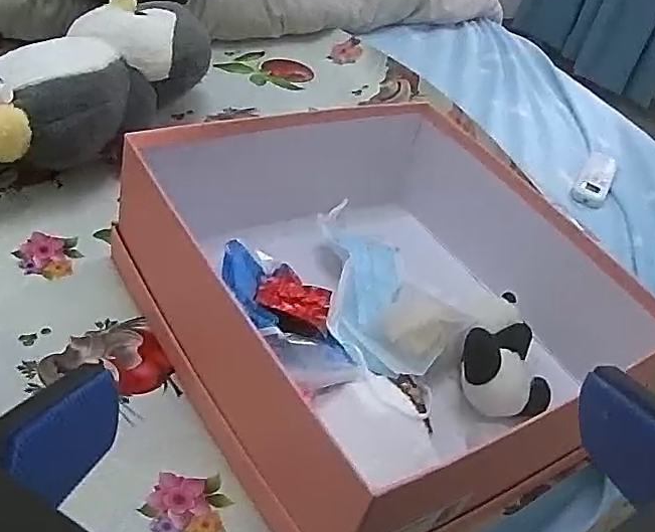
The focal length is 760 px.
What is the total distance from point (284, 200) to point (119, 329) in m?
0.206

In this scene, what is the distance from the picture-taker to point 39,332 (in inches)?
21.49

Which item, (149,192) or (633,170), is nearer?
(149,192)

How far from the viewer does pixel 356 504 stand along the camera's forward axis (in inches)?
14.72

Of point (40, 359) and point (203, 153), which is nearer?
point (40, 359)

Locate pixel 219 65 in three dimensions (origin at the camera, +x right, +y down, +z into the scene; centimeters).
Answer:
(-13.7, -25.1, 92.4)

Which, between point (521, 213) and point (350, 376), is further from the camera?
point (521, 213)

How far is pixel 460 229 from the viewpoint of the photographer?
28.06 inches

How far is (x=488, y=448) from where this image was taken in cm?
39.8

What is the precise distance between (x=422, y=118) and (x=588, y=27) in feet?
6.908

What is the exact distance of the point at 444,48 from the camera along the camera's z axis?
113.5 cm

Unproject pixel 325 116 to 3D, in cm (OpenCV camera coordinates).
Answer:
(-0.2, -13.2, 65.9)

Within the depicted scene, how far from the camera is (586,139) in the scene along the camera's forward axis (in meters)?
1.004

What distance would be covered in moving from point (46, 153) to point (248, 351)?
303 mm

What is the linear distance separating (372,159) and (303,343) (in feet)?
0.881

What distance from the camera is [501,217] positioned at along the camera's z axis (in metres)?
0.661

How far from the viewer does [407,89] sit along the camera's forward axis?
2.990 feet
